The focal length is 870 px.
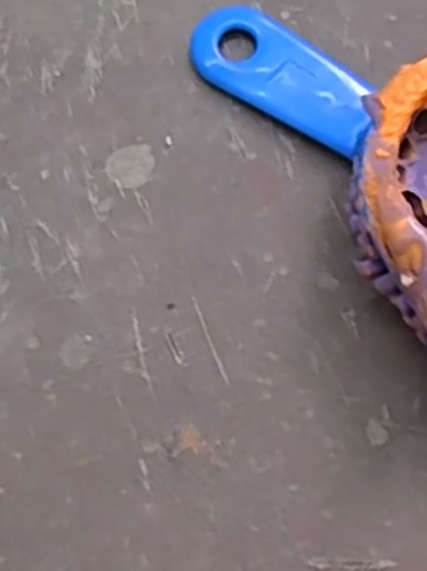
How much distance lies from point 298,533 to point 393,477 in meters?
0.023

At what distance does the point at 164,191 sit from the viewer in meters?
0.198

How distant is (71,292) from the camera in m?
0.193

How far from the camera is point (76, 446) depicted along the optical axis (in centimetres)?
18.7

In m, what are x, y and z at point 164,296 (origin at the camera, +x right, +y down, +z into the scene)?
(-0.011, 0.002, 0.193)

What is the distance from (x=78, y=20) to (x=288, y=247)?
75 millimetres

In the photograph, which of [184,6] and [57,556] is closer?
[57,556]

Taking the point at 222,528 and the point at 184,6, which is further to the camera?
the point at 184,6

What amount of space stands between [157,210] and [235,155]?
2.2cm

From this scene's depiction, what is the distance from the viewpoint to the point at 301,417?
0.190 metres

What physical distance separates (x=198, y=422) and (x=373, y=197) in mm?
60

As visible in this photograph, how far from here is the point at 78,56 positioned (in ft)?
0.672

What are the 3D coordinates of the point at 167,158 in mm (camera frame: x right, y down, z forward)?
(-11, -29, 200)

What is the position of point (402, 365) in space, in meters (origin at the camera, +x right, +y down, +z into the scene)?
(0.041, 0.017, 0.193)

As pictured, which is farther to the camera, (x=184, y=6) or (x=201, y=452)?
(x=184, y=6)

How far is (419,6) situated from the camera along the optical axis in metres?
0.211

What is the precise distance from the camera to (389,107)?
17.9 cm

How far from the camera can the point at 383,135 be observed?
0.176 meters

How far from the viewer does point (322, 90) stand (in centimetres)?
20.0

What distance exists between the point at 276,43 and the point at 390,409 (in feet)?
0.286
